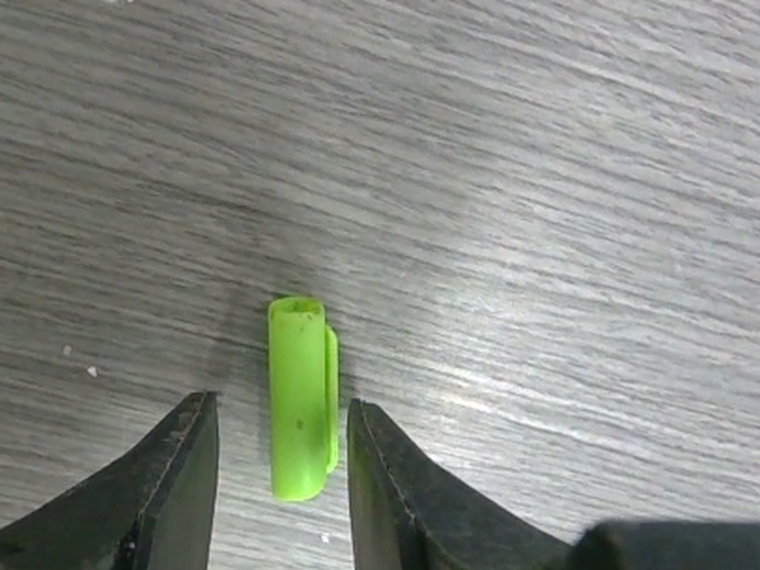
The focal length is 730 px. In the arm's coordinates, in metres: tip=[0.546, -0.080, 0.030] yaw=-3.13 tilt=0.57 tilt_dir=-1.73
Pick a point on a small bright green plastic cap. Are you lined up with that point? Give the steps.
Small bright green plastic cap: at (303, 346)
Going straight down, the gripper lands at: (278, 409)
Error right in the image ~ 0.004 m
Error up in the image ~ 0.016 m
Image right, in the arm's axes = (cos(yaw), sin(yaw)) = (cos(-3.13), sin(-3.13)) = (-1.000, -0.012)
Image up, in the arm's axes = (-sin(yaw), cos(yaw)) = (0.012, -1.000)
Move = error right * image right + error up * image up = 0.004 * (-1.000, -0.012) + 0.016 * (0.012, -1.000) = (-0.004, -0.016) m
Target = tip + move = (0.546, -0.080) + (-0.004, -0.016) = (0.542, -0.096) m
Distance to move = sqrt((-0.004)**2 + (-0.016)**2) = 0.016 m
Lined up (within 0.02 m)? 0.016 < 0.02, so yes
